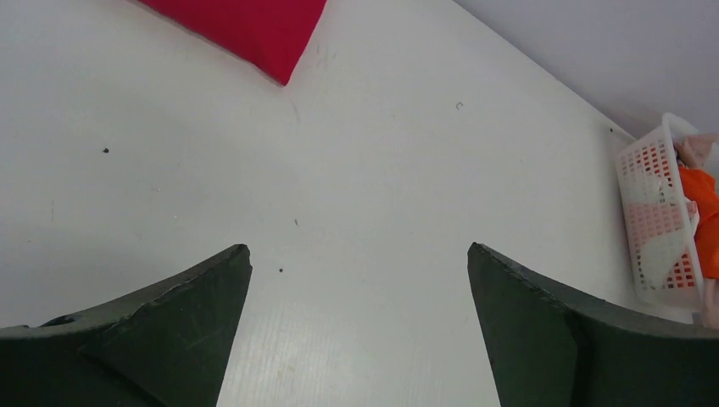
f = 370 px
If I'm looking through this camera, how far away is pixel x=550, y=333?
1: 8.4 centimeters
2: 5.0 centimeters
1

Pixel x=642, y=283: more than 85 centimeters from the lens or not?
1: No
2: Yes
1

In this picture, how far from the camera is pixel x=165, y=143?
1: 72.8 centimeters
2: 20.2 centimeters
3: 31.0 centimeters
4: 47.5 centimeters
3

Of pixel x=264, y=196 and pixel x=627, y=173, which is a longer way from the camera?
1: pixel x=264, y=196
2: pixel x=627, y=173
2

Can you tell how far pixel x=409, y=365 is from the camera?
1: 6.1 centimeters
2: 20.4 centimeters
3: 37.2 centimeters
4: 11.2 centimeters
3

